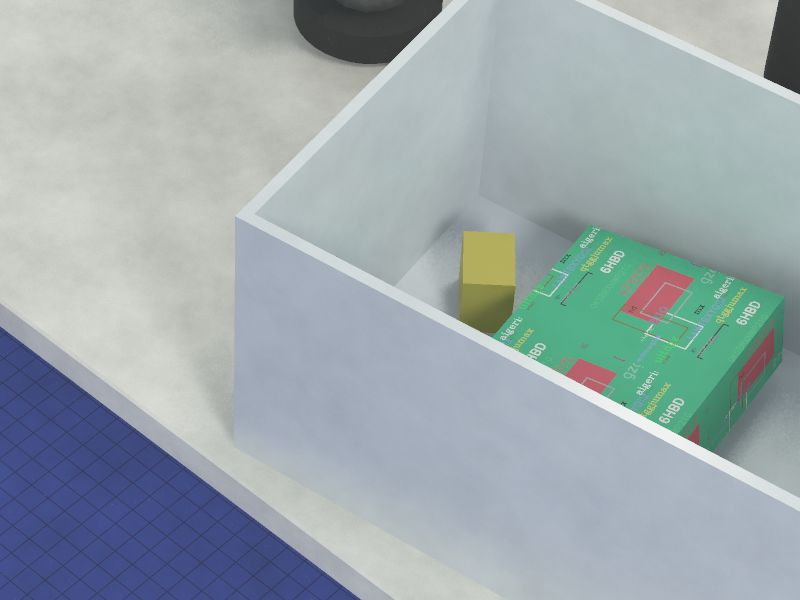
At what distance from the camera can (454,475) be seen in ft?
5.37

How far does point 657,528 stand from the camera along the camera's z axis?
5.093ft

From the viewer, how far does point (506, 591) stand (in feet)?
5.52

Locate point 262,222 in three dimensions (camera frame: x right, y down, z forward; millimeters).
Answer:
(-83, -47, 1596)

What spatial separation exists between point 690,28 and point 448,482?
56.5 centimetres

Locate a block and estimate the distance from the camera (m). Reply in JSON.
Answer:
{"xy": [486, 280], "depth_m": 1.803}

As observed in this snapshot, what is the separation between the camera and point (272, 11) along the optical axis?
205.3 cm

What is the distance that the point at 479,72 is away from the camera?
5.962 ft

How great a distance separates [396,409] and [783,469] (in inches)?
11.68

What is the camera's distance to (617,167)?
1824 mm

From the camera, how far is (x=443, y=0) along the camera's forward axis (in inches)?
81.57

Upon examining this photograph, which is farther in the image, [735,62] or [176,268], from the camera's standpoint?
[735,62]

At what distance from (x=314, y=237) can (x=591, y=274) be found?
208 mm

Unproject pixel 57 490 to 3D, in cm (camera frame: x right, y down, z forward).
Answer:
(-32.7, 18.2, 254.0)

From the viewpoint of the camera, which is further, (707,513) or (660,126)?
(660,126)

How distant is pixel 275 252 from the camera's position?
159.8 centimetres

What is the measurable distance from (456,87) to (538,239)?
0.519ft

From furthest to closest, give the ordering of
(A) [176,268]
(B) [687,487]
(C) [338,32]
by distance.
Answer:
(C) [338,32]
(A) [176,268]
(B) [687,487]
